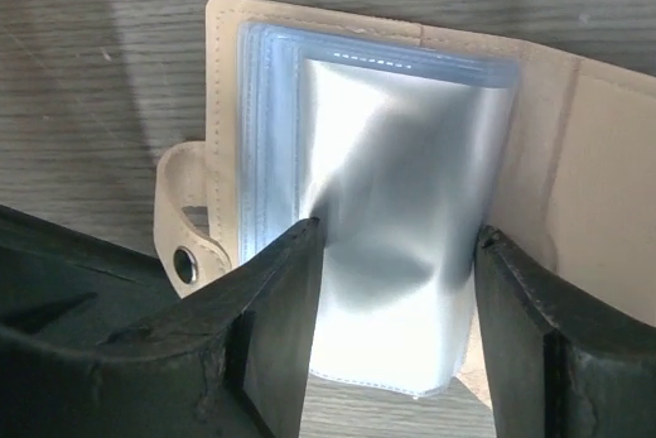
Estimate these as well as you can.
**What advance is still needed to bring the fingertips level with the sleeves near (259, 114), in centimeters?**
3.0

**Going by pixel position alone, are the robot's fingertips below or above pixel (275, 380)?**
above

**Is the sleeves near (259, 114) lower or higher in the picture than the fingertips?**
higher

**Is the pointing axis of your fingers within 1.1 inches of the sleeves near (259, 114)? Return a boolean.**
false

